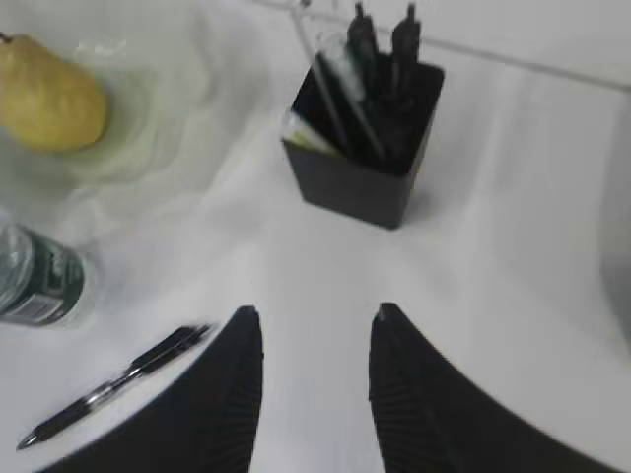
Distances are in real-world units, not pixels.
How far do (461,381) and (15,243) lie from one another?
0.267 m

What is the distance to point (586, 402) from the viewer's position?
297mm

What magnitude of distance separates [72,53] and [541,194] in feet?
1.300

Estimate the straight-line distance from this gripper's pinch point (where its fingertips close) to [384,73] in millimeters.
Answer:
203

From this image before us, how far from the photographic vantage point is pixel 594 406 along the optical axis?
0.970 ft

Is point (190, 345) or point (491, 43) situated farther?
point (491, 43)

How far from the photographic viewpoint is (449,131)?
0.370 metres

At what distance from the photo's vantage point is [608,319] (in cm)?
31.1

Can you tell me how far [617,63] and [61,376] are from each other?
47.0 cm

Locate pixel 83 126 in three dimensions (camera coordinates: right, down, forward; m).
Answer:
(-0.173, -0.067, 0.360)

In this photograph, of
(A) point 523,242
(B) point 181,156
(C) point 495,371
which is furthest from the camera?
(B) point 181,156

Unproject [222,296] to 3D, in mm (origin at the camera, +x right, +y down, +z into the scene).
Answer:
(-67, 56, 342)

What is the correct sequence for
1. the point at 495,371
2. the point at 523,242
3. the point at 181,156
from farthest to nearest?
the point at 181,156 → the point at 523,242 → the point at 495,371

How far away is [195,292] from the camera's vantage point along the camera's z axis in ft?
1.132

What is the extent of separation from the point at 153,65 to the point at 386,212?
24.3 centimetres

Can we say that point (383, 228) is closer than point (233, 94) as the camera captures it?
Yes

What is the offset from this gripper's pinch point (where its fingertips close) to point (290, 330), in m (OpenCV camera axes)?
(-0.017, 0.052, 0.208)

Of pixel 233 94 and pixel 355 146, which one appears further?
pixel 233 94

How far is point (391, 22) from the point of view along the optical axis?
16.27 inches

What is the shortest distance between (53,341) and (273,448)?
17.3 cm

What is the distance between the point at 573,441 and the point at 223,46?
389mm

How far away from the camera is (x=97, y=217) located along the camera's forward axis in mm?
373

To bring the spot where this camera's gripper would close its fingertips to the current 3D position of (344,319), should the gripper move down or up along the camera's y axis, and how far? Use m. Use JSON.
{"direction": "down", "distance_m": 0.044}

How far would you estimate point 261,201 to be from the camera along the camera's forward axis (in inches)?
14.35

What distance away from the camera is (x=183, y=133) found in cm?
39.2

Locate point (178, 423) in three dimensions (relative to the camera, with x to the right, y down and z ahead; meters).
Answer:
(-0.020, 0.030, 0.071)

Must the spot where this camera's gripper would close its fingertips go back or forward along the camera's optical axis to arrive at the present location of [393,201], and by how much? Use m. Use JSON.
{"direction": "forward", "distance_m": 0.169}
